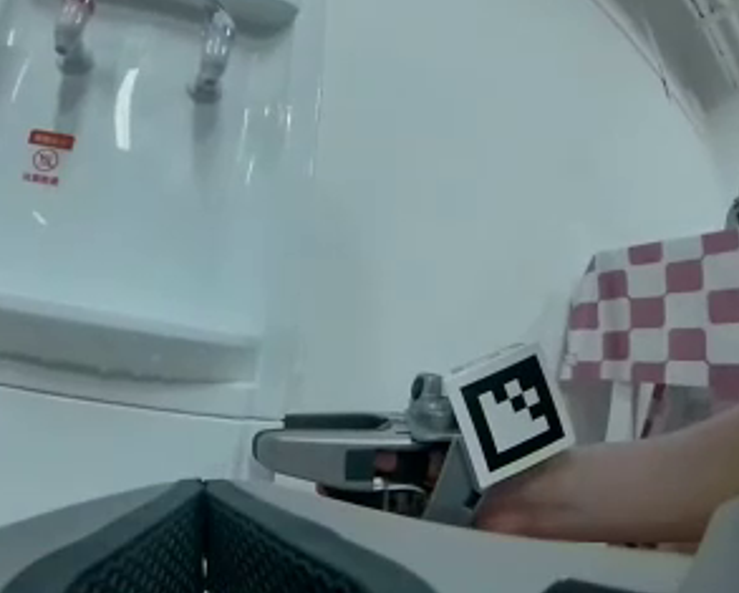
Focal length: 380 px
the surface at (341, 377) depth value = 0.55m.
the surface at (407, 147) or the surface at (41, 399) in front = The surface at (41, 399).
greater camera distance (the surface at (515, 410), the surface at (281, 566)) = The surface at (515, 410).
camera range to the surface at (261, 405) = 0.25m.
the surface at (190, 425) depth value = 0.22m.
